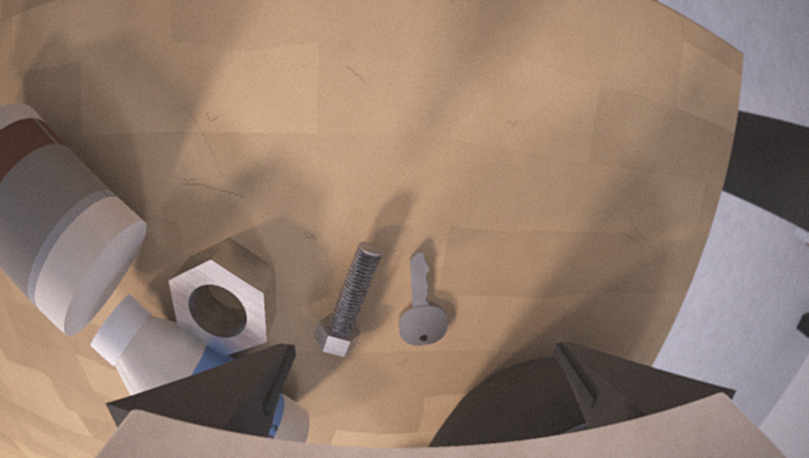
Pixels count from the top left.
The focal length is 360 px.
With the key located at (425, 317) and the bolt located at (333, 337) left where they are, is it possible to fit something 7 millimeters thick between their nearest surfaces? yes
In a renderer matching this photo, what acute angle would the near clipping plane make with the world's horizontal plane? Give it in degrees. 23 deg
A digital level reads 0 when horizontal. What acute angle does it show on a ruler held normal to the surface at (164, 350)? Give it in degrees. 20 deg
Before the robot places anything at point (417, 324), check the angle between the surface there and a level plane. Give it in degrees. 0 deg
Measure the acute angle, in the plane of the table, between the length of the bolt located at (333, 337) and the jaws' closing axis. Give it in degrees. 69 deg
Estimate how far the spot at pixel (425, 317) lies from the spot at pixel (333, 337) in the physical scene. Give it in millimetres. 40 millimeters
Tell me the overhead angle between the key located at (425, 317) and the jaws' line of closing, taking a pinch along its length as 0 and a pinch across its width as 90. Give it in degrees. 85 deg
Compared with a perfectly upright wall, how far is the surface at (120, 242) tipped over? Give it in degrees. 0 deg
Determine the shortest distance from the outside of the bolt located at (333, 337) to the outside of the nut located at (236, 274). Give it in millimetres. 18 millimeters
